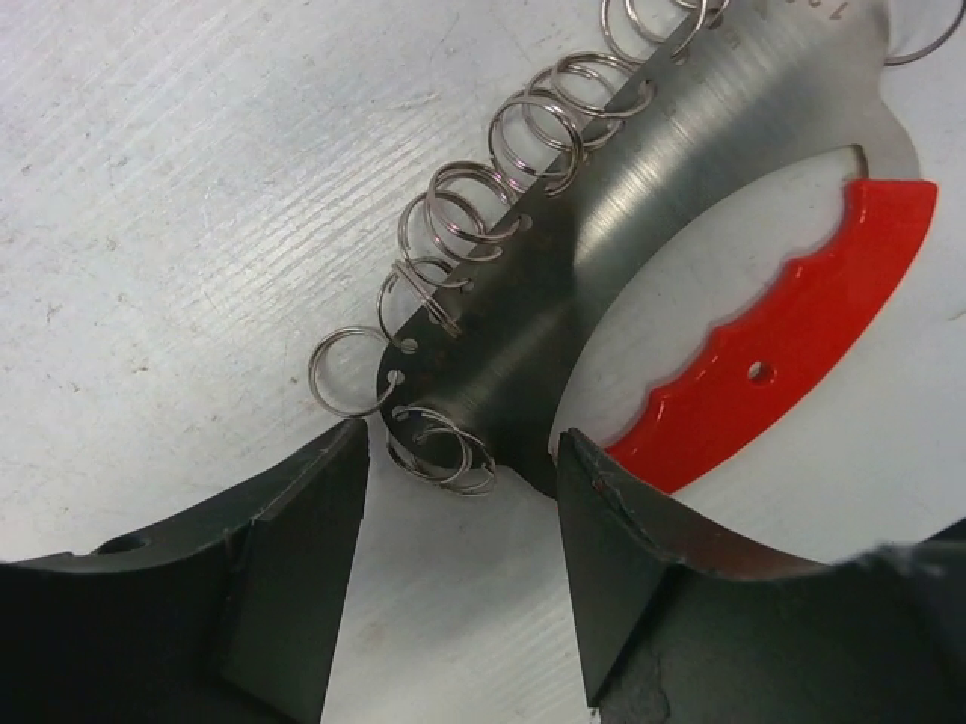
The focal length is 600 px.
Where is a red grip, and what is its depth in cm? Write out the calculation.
Location: (759, 362)
Edges: (756, 303), (827, 371)
Apparent span = √((827 − 756)² + (371 − 303)²) = 98 px
Real span ≈ 2.6 cm
Depth = focal length × real span / apparent span = 600 × 2.6 / 98 = 15.9 cm
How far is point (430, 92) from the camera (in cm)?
13.8
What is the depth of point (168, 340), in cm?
15.2
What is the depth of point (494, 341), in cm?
15.2
